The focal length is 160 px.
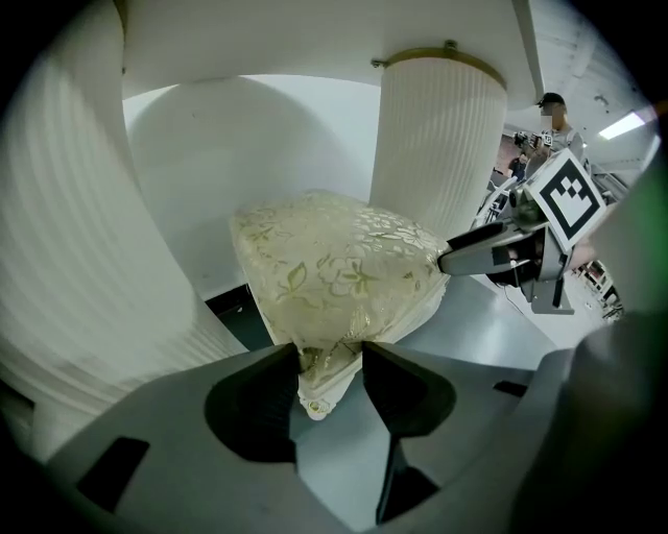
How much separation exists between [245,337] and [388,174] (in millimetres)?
644

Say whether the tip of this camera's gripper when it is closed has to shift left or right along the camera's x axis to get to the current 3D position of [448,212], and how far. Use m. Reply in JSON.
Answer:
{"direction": "right", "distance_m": 0.241}

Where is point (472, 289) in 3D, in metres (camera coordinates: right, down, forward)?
(0.767, 0.116, 0.669)

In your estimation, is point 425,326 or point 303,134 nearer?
point 303,134

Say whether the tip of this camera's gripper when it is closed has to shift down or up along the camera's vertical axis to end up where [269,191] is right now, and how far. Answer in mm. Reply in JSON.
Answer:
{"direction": "up", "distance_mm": 293}

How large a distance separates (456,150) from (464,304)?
706 mm

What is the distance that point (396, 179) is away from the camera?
28.3cm

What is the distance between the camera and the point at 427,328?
0.539 meters

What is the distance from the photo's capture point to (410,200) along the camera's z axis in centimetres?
29.0

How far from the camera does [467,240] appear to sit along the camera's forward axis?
7.36 inches

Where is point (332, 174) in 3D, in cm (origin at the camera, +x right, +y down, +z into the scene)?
(1.0, -35.1, 53.5)

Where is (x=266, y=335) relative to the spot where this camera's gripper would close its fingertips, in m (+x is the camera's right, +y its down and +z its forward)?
(-0.228, 0.182, 0.391)

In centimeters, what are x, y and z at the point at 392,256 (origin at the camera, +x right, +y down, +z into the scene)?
(5.6, -1.1, 13.4)

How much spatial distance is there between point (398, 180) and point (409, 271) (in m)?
0.246

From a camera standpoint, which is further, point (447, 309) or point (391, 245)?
point (447, 309)

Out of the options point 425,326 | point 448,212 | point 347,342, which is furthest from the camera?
point 425,326

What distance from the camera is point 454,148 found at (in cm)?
19.0

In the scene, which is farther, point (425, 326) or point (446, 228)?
point (425, 326)

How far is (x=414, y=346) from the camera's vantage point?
0.490 metres

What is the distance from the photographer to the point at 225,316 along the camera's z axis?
544 mm

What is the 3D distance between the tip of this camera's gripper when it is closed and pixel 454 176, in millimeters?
339

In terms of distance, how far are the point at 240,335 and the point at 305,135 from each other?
2.327ft

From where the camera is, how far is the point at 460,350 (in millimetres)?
452

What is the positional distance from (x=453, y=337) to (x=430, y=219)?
511 mm

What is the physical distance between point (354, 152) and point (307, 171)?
0.704 feet

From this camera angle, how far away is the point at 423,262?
0.456ft

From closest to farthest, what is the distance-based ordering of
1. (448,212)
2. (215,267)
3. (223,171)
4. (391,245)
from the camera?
(391,245)
(448,212)
(223,171)
(215,267)
